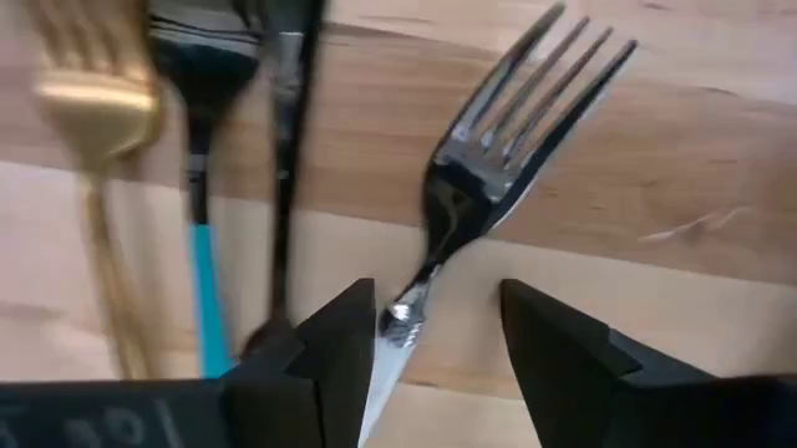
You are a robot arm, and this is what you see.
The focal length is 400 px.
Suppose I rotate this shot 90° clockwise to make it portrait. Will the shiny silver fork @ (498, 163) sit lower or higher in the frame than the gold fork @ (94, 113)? lower
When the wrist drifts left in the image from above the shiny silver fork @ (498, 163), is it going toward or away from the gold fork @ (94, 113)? toward
